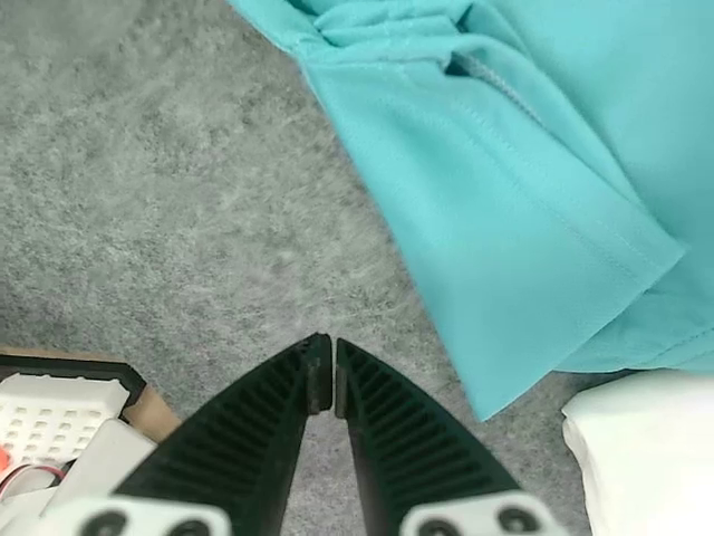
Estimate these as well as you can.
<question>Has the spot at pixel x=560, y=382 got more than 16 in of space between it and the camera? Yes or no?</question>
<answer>No.</answer>
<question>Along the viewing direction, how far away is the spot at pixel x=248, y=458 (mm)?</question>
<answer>88 mm.</answer>
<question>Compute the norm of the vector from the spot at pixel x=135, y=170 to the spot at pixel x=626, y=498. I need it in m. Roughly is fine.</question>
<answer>0.22 m.</answer>
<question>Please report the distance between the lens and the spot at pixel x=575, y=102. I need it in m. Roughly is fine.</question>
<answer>0.15 m.</answer>
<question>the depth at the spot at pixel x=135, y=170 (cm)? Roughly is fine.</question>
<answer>18 cm.</answer>
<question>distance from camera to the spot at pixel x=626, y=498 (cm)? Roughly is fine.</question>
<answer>20 cm.</answer>
